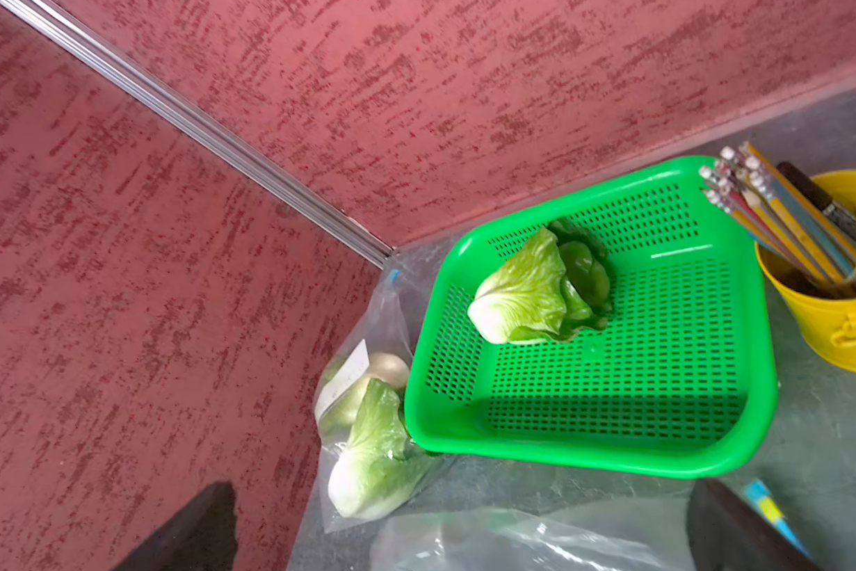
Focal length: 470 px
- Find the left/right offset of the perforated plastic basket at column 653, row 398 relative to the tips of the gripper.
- 18.9 centimeters to the right
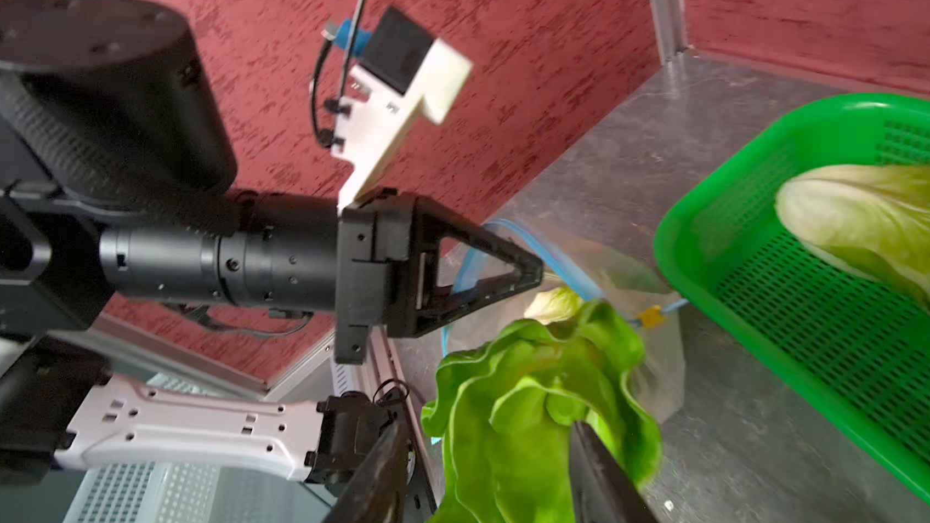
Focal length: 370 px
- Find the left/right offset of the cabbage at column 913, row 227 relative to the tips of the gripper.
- 33.7 centimeters to the right
